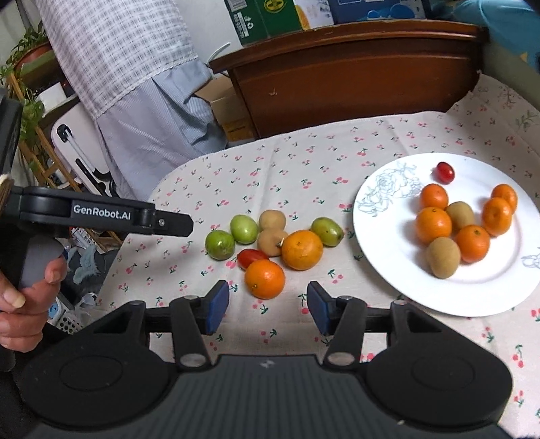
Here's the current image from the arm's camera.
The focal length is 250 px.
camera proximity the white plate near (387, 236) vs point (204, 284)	white plate near (387, 236)
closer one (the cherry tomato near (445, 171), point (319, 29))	cherry tomato near (445, 171)
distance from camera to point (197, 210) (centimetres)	33.7
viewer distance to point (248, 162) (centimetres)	38.0
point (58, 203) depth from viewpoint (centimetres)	9.5
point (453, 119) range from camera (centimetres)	29.3
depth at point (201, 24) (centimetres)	65.1
